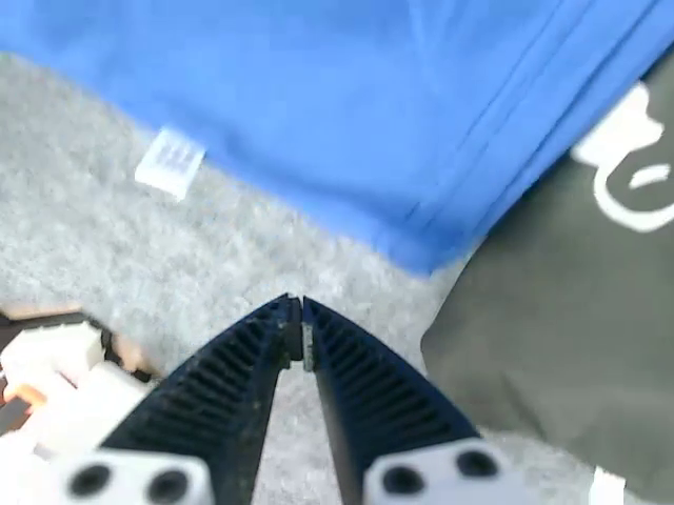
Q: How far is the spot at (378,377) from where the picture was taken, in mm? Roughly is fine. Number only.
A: 101
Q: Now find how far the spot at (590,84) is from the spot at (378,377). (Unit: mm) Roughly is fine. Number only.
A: 94
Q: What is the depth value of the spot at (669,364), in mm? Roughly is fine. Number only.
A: 158
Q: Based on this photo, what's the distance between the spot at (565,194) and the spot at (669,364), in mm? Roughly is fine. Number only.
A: 71
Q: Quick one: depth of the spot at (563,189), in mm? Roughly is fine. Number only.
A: 141
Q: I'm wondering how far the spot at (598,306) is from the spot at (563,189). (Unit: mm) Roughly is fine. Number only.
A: 41
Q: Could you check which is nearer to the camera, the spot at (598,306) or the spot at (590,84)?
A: spot at (590,84)
